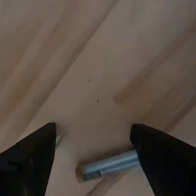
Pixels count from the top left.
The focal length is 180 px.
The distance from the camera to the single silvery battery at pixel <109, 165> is 0.10 m.
